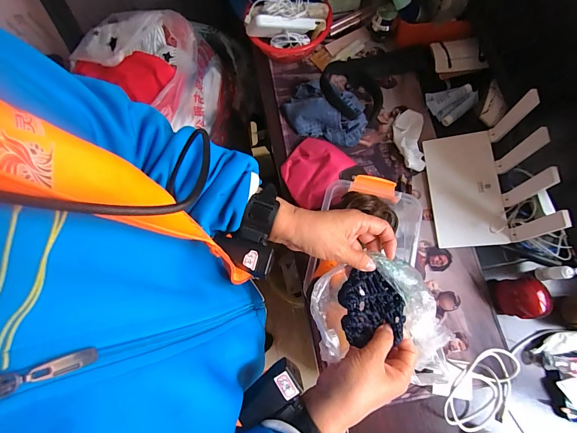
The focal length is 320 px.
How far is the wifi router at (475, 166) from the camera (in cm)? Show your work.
Endpoints: (527, 92), (562, 230)
Physical size ~ 23.0 cm
Size in pixels = sqrt((562 - 527)**2 + (230 - 92)**2) = 142 px
Depth = focal length * physical size / size in pixels = 320 * 23.0 / 142 = 51.8 cm
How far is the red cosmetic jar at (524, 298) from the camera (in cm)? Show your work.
Endpoints: (490, 297), (552, 297)
Physical size ~ 9.7 cm
Size in pixels = 552 - 490 = 62 px
Depth = focal length * physical size / size in pixels = 320 * 9.7 / 62 = 50.1 cm
